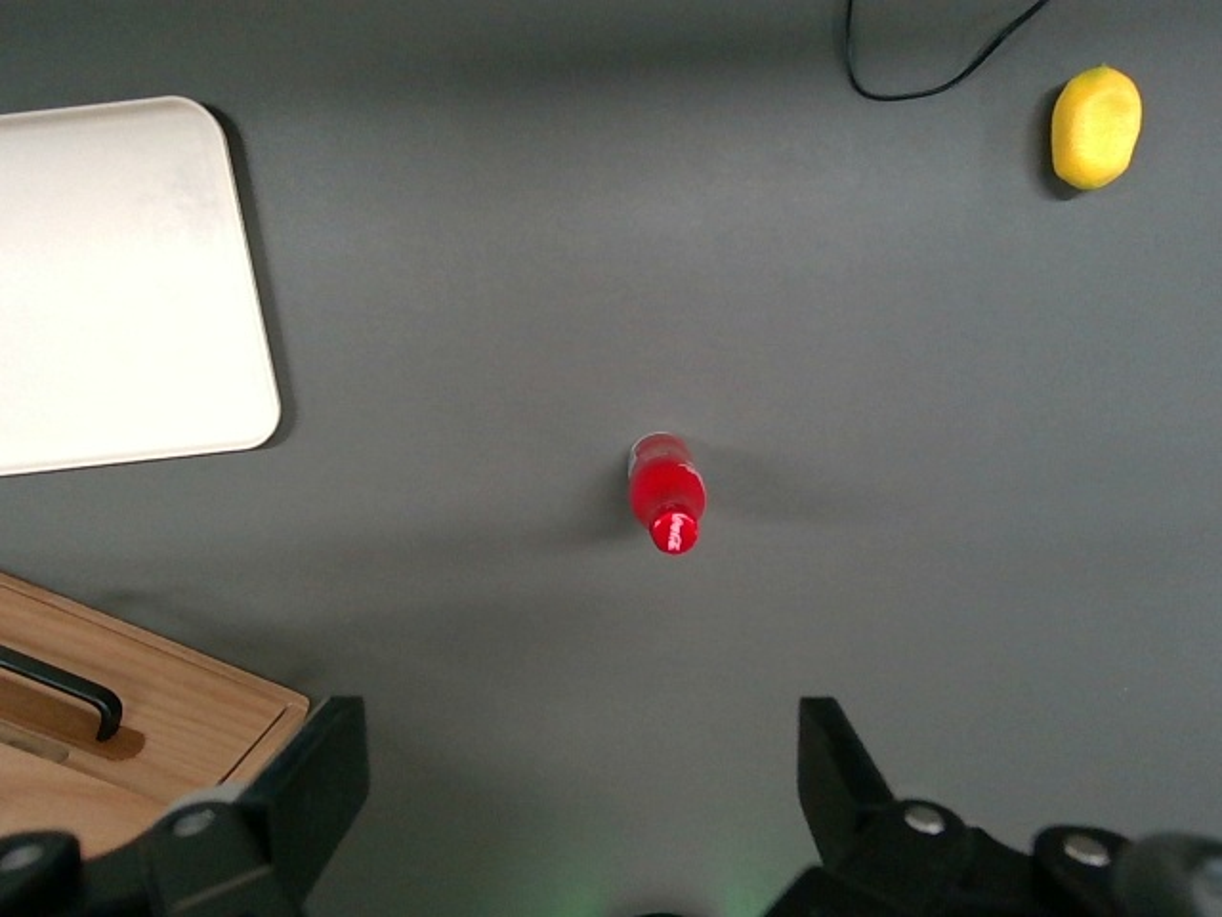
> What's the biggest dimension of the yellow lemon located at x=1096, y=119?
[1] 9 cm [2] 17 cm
1
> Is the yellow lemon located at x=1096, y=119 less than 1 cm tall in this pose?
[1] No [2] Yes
1
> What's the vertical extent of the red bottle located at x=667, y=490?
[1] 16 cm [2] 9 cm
1
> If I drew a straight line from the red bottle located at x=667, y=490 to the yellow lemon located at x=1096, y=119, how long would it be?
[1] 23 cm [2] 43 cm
2
